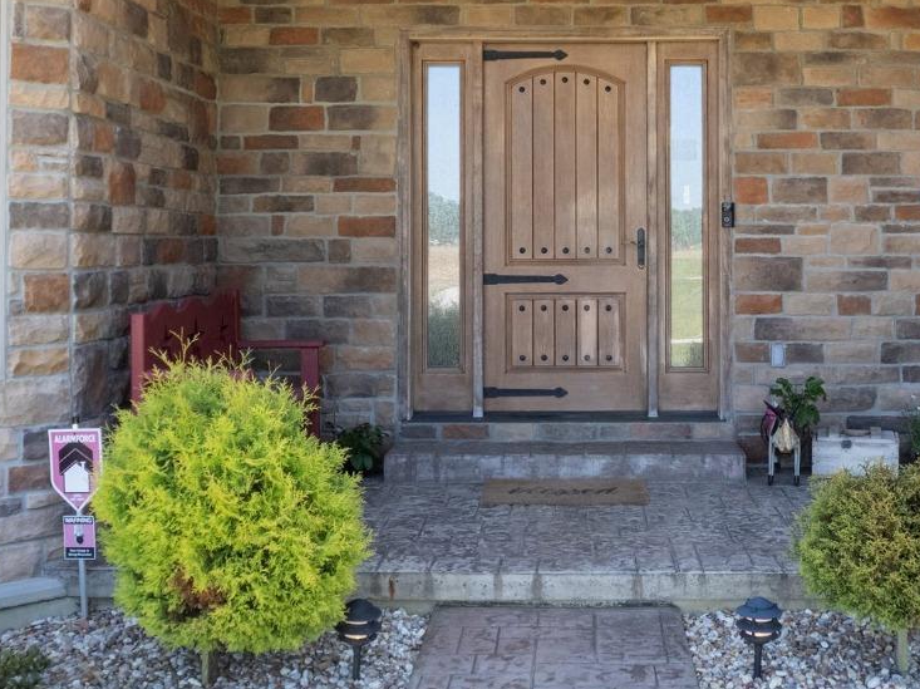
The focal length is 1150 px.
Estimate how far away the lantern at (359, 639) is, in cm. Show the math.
Edges: (380, 608), (350, 677)
Physical size ≈ 23.3 cm
Apparent size = sqrt((380 - 350)^2 + (677 - 608)^2) = 75 px
Distance = focal length * physical size / apparent size = 1150 * 23.3 / 75 = 357.3 cm
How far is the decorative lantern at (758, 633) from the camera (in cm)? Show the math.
Edges: (738, 606), (761, 677)
Physical size ≈ 23.0 cm
Apparent size = sqrt((761 - 738)^2 + (677 - 606)^2) = 75 px
Distance = focal length * physical size / apparent size = 1150 * 23.0 / 75 = 352.7 cm
